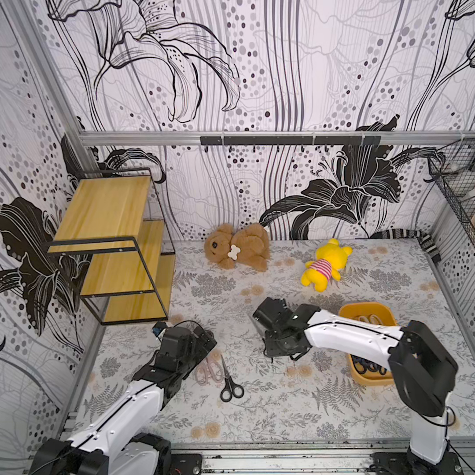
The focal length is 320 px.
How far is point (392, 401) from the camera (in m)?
0.855
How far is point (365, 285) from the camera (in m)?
1.105
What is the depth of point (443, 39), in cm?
77.4
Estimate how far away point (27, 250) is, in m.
0.765
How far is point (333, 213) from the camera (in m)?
1.182
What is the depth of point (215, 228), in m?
1.218
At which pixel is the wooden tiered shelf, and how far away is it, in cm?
(118, 220), 80.8 cm
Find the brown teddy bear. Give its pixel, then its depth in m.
(249, 248), 1.080 m
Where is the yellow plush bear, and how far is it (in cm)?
(331, 259), 109.3 cm
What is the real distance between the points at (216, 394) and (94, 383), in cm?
34.6
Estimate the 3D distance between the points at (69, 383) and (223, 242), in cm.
62.9
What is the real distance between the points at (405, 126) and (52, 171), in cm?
98.8
